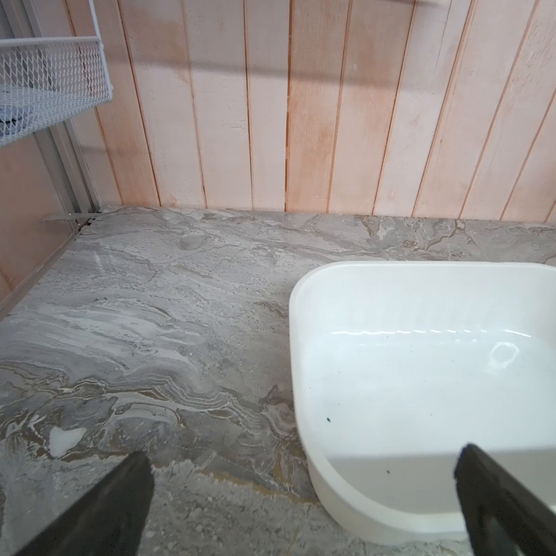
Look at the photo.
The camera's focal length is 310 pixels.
The white tub at (440, 356), left or right of the fingertips, and how much? Give it in cm. A rough figure will do.
Answer: right: 11 cm
What's the forward offset of the white tub at (440, 356) from the fingertips along the tool axis? Give it in cm. A rough figure will do.
Answer: ~14 cm
